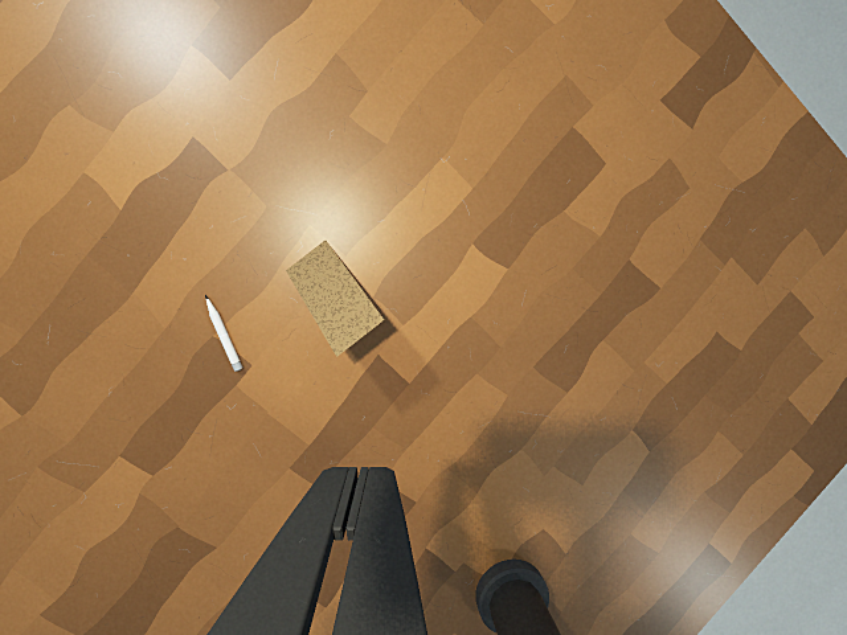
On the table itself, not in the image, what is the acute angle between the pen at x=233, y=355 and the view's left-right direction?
About 70 deg.
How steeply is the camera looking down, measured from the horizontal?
About 80 deg.
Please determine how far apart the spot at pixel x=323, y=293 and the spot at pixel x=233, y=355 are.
About 126 mm.
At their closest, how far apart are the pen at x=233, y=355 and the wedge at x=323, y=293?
About 83 mm.
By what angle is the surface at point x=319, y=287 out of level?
About 45 deg.
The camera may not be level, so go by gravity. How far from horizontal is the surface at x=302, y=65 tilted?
About 0 deg.
